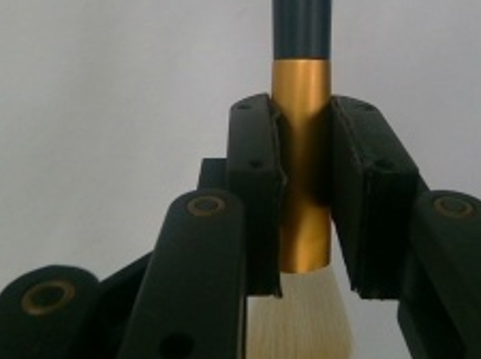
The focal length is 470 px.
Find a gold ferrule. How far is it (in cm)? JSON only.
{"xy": [300, 73], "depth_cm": 8.6}
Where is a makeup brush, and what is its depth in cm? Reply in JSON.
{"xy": [293, 357], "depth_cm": 8.9}
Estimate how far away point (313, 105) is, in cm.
8.7
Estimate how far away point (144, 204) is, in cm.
19.3
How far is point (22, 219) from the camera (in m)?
0.19
